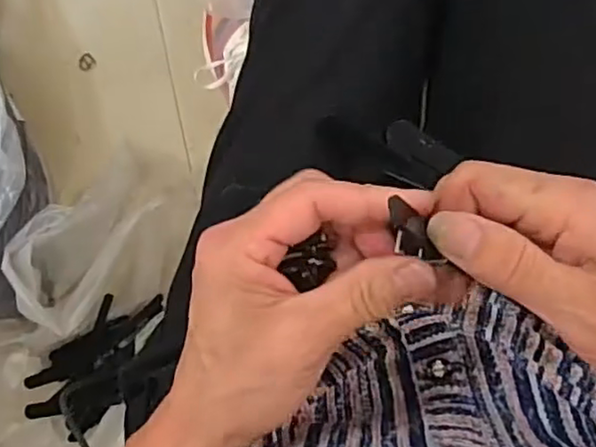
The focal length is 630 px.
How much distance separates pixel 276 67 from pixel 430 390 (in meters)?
0.193

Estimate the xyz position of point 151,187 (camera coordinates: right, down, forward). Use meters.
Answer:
(-0.184, -0.046, 0.773)

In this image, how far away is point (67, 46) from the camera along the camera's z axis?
795mm

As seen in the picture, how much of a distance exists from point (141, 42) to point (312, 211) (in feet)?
2.098

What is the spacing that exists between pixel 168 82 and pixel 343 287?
62.2cm

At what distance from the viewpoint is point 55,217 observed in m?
0.696

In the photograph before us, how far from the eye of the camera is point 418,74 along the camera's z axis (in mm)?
360

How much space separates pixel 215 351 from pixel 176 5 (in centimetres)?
64.6

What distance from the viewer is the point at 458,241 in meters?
0.221

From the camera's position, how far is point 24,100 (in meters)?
0.795

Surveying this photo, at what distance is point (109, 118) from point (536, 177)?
0.669 meters

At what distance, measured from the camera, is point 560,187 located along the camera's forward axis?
8.63 inches

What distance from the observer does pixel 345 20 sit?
1.141 feet

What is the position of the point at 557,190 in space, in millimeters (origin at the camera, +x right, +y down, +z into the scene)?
(86, -11, 219)

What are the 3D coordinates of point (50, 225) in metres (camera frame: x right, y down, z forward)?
(-0.279, 0.001, 0.690)

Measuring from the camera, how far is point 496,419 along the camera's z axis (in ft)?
0.931

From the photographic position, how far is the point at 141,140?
787mm
